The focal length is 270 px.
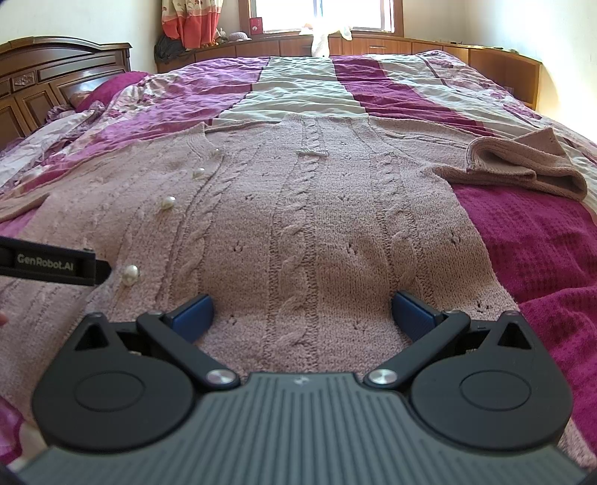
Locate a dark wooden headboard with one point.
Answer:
(44, 78)

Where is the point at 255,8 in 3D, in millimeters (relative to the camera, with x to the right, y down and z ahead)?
(-483, -2235, 2116)

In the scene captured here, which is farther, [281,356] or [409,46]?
[409,46]

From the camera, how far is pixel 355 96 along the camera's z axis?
1.866 ft

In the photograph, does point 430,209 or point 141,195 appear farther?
point 141,195

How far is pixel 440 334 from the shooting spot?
70 mm

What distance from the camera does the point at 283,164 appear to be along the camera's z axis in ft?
0.877

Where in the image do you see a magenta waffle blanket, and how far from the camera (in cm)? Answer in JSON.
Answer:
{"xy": [541, 243], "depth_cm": 14.2}

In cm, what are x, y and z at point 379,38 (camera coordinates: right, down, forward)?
(65.7, -164.3, 190.7)

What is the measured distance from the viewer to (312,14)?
7.133 feet

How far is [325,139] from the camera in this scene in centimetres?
32.9

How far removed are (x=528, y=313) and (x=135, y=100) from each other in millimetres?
1323

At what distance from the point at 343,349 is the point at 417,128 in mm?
332

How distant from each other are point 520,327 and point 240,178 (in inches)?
8.90

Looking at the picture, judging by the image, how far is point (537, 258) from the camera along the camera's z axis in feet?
0.436

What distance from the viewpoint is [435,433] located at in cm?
3.7

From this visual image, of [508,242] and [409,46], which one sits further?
[409,46]

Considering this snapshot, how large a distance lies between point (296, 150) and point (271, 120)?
0.147m

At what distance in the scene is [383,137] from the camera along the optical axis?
324 mm
